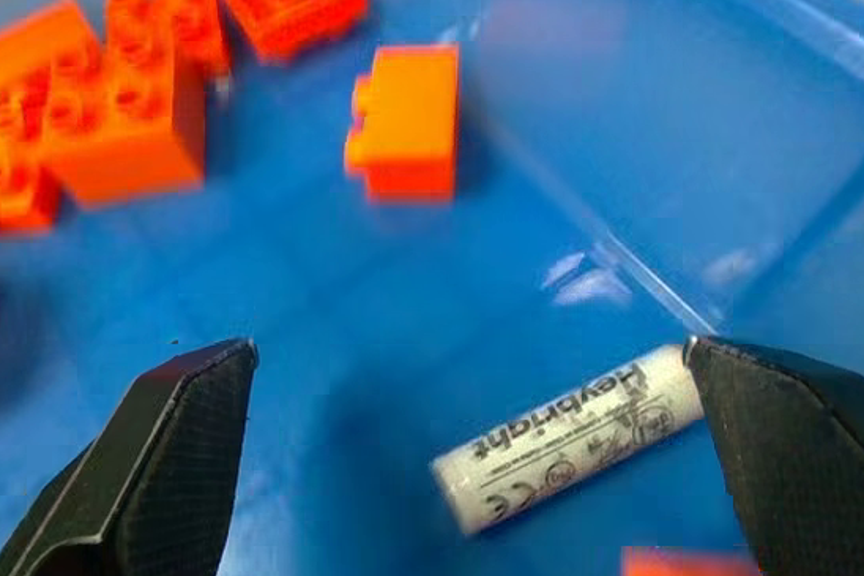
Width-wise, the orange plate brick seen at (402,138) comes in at 2.2 cm.
